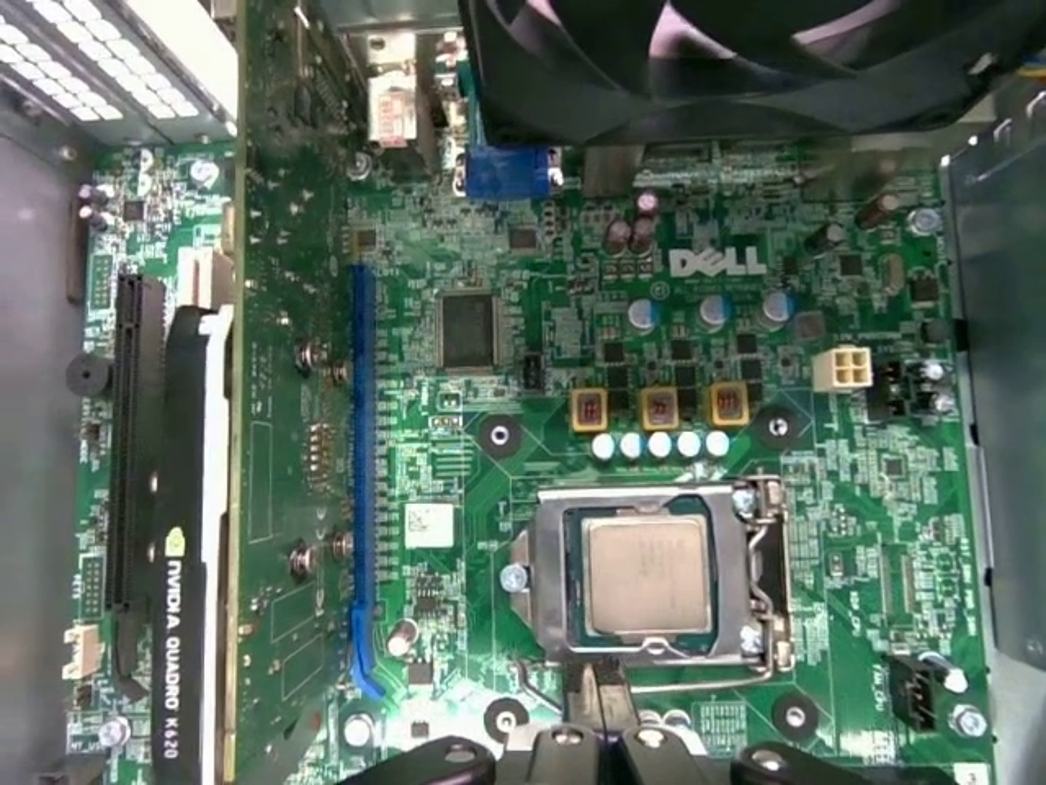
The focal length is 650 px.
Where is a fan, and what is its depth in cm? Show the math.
Location: (734, 67)
Endpoints: (476, 72), (1007, 72)
Span in pixels = 1007 − 476 = 531 px
Physical span ≈ 9.3 cm
Depth = focal length × physical span / span in pixels = 650 × 9.3 / 531 = 11.4 cm
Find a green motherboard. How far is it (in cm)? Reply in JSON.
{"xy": [491, 244], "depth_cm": 18.1}
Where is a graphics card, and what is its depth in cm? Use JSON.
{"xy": [172, 540], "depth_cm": 10.6}
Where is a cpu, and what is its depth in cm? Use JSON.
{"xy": [648, 584], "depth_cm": 16.6}
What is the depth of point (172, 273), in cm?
18.2
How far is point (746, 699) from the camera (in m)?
0.17
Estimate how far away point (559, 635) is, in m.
0.17
